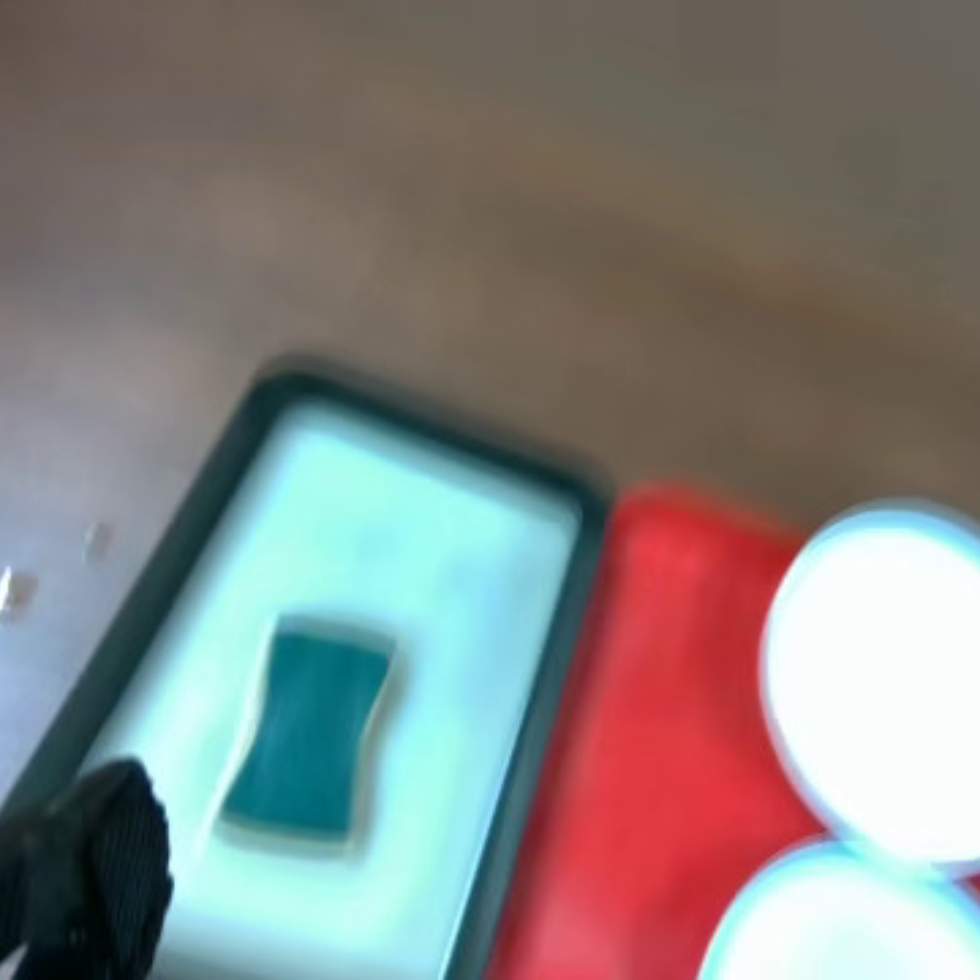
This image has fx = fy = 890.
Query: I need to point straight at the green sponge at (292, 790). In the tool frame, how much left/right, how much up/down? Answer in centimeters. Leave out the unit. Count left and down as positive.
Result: (13.1, 20.2)
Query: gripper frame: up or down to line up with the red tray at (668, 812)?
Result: down
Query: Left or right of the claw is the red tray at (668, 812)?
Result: right
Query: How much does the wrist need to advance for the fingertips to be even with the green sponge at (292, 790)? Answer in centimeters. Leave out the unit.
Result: 20.5
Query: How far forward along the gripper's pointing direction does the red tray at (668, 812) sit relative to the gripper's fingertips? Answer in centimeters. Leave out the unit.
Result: 24.4
